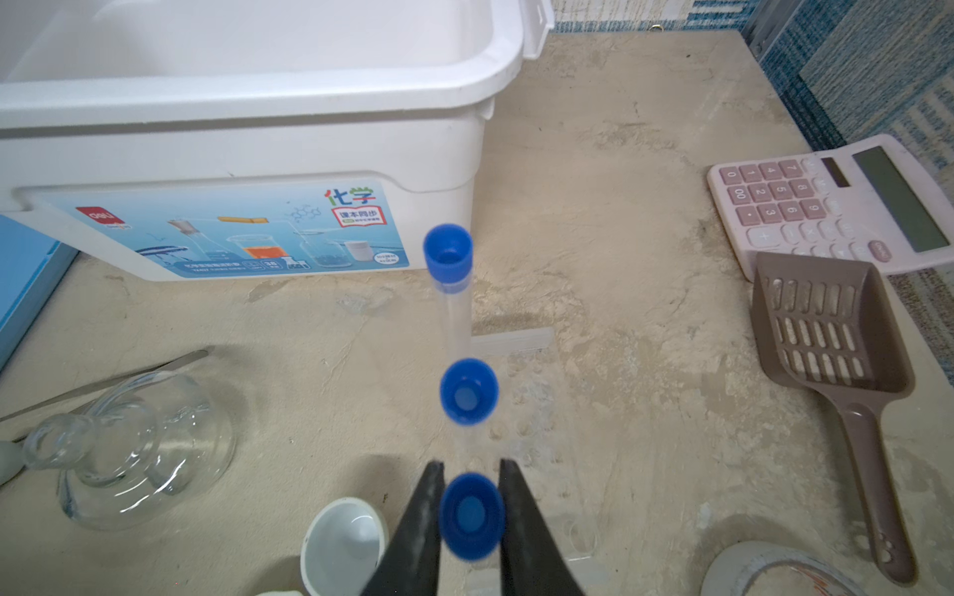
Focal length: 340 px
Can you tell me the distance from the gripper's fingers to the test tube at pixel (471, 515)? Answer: About 1.9 cm
